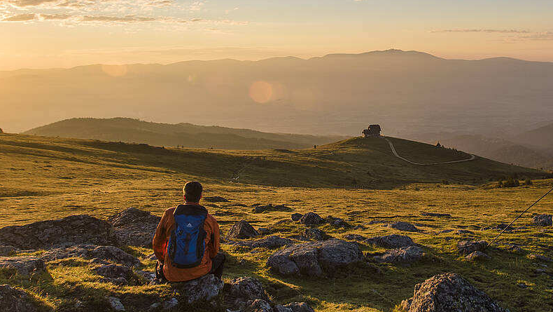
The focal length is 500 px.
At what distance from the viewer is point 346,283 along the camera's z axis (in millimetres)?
17093

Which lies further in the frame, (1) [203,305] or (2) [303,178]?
(2) [303,178]

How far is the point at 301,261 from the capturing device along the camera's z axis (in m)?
18.1

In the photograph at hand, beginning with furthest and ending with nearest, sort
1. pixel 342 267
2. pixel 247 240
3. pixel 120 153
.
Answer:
pixel 120 153 > pixel 247 240 > pixel 342 267

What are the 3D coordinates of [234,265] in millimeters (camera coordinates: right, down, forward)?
(-1230, 3841, 18990)

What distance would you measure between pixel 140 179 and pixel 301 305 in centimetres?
4374

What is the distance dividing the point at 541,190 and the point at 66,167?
5136cm

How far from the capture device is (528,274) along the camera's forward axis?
17.5 meters

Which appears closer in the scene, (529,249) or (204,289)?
(204,289)

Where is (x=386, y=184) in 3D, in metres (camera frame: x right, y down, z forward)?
(15.91, 3.92, 68.33)

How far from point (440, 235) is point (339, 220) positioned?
5.81m

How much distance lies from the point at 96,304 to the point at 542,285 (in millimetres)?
13986

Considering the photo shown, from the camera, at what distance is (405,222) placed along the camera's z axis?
92.2ft

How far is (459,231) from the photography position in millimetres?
25444

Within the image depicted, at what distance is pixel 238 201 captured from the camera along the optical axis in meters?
39.1

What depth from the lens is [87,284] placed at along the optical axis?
11540mm

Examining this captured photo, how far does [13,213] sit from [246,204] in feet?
45.4

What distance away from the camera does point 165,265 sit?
1166 cm

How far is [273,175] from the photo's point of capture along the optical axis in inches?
2719

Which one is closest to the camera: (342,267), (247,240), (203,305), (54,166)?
(203,305)

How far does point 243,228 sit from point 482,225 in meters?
13.3

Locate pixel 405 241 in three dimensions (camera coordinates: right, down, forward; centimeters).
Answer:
(569, 360, 2095)

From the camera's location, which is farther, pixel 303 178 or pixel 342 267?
pixel 303 178
